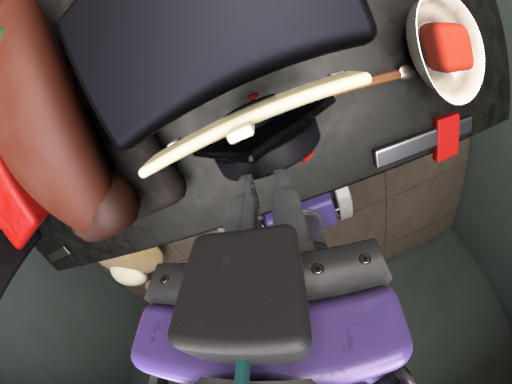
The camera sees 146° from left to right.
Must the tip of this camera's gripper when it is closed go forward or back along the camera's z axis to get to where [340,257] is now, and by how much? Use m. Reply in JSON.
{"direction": "back", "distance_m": 0.093}

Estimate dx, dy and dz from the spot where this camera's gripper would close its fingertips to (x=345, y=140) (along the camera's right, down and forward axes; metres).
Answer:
(0.146, -0.085, 0.157)

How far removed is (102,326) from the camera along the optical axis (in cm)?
166.3

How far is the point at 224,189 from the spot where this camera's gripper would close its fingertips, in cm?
22.9

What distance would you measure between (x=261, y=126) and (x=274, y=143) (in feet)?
0.131

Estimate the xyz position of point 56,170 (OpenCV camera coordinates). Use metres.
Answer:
(-0.244, -0.026, 0.158)

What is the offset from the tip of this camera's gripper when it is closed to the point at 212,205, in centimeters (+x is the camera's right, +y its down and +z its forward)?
(-9.6, 3.1, 24.1)

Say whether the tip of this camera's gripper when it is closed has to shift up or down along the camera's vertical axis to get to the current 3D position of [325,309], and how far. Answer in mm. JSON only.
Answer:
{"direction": "down", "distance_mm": 39}

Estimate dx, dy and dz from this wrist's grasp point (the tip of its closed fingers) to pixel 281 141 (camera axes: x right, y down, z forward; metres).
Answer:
(0.009, -0.030, -0.028)

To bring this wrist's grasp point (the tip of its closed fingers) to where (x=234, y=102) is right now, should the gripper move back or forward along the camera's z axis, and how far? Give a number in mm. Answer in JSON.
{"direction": "forward", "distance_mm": 130}

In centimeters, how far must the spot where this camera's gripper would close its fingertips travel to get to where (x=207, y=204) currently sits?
26.4

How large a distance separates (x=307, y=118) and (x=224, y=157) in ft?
0.224

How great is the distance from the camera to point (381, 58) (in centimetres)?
23.0

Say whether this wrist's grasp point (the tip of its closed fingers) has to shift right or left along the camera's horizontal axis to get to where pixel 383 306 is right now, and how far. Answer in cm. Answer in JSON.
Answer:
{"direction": "right", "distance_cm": 3.0}

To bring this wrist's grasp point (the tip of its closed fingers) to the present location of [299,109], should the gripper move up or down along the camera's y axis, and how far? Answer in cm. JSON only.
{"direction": "up", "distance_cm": 6.5}

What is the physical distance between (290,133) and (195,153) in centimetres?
10.3

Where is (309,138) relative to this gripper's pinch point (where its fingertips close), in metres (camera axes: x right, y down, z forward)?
(0.034, -0.038, -0.008)

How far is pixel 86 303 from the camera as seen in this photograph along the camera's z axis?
1.620 m

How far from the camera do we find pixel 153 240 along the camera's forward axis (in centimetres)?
47.0

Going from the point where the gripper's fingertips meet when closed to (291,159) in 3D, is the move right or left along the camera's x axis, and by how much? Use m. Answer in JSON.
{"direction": "right", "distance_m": 0.019}
